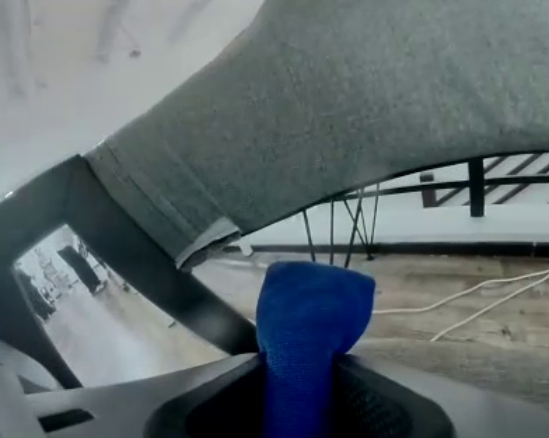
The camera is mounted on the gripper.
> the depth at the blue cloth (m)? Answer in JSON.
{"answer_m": 0.095}
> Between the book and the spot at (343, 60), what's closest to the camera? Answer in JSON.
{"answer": null}
